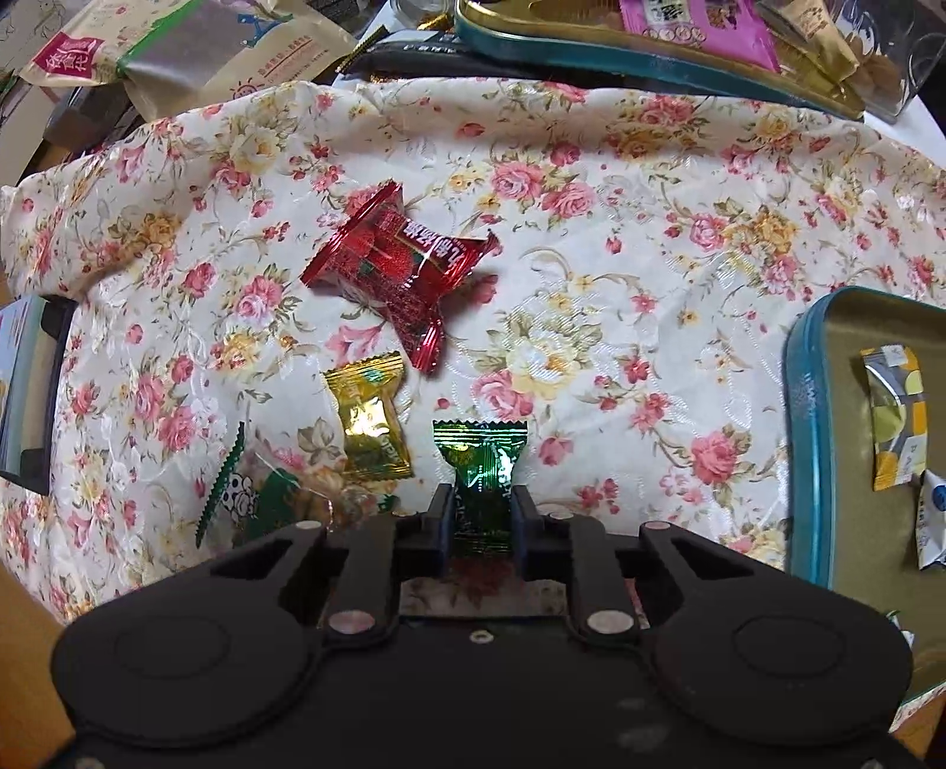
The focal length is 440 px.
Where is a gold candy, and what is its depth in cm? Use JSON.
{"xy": [362, 385], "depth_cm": 18.1}
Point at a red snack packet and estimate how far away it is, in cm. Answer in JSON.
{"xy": [395, 262], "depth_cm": 17.1}
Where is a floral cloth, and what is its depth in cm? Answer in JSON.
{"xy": [668, 233], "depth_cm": 20.3}
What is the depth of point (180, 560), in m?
0.180
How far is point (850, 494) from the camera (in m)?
0.159
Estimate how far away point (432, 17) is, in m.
0.249
